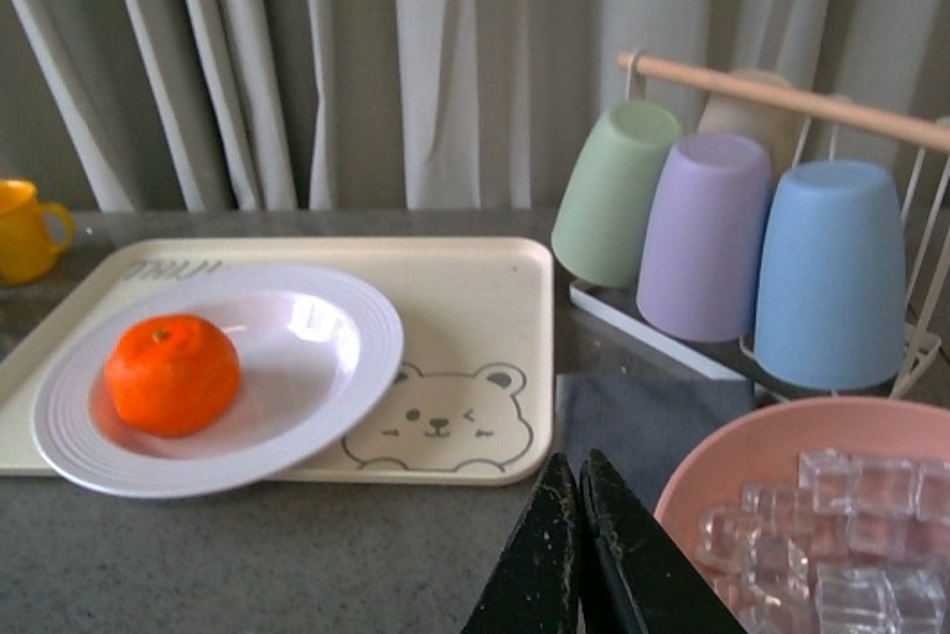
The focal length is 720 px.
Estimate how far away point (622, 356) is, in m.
0.490
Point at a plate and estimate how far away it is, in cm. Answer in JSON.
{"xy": [316, 338], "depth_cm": 49.7}
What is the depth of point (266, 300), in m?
0.514
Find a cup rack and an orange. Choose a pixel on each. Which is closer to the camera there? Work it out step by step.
Cup rack: pixel (947, 137), depth ≈ 35.9 cm
Orange: pixel (173, 365), depth ≈ 39.8 cm
Depths: 35.9 < 39.8
Closer to the camera: cup rack
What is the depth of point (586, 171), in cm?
44.0
